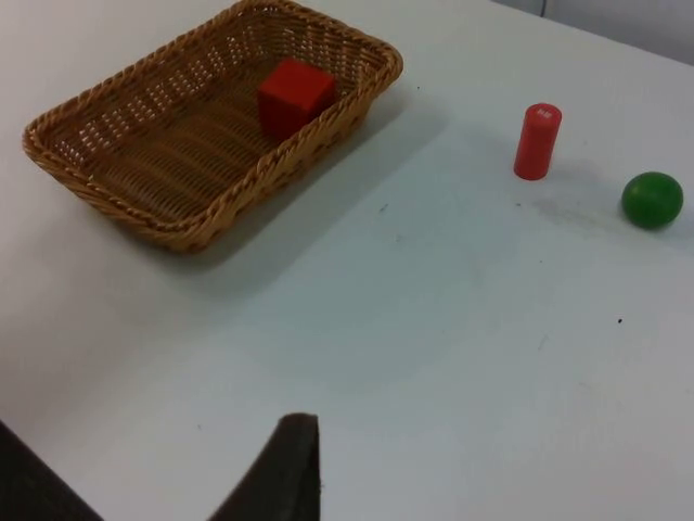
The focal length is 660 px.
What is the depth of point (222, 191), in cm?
55.6
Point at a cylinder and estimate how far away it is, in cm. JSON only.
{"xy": [537, 142], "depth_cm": 54.6}
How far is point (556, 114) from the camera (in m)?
0.54
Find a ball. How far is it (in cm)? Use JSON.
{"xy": [651, 200], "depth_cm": 51.3}
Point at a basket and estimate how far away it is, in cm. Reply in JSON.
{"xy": [120, 109], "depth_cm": 58.3}
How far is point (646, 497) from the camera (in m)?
0.39
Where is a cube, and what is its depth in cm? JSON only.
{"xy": [295, 94], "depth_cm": 55.7}
